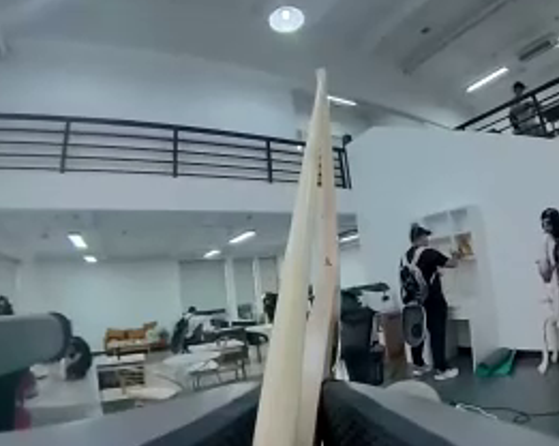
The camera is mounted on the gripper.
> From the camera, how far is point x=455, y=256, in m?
3.518
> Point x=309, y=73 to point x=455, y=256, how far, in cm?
406.1
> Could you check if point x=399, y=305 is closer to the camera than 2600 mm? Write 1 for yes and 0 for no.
0
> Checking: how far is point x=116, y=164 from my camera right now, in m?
3.887
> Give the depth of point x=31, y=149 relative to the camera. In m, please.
3.476
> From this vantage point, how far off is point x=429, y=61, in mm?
6464
